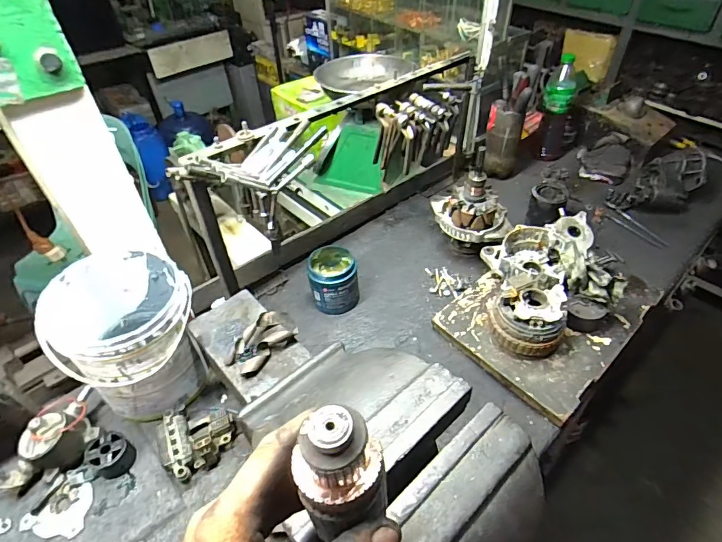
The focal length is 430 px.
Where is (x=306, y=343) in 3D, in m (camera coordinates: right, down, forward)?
(-0.098, 0.133, 0.801)

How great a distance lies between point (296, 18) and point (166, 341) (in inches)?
62.93

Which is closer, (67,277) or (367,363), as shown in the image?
(367,363)

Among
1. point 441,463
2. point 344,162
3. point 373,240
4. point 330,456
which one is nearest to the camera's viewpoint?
point 330,456

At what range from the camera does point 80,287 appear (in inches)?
25.96

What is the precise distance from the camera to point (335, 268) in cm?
87.8

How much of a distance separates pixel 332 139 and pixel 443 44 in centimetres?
43.9

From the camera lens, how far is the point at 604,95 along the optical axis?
1184 millimetres

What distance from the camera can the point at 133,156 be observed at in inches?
57.56

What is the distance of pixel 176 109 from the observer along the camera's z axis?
257.1 cm

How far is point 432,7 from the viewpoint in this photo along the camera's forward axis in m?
1.23

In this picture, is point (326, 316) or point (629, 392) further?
point (629, 392)

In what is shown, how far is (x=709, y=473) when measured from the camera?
4.694 feet

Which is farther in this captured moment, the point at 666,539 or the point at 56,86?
the point at 666,539

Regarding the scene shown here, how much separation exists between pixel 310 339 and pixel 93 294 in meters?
0.35

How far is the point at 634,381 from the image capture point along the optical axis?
1574 millimetres

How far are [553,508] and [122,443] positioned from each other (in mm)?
1241

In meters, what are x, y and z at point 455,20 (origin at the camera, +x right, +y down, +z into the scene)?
(0.248, -0.655, 1.107)

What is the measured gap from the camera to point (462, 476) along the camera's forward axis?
34.7cm

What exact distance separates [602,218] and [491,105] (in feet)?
1.32

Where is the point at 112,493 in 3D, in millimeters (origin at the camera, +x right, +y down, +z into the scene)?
(-344, 310, 623)

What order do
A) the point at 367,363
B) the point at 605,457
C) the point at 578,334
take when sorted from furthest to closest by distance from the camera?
1. the point at 605,457
2. the point at 578,334
3. the point at 367,363

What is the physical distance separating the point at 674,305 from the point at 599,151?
0.53m
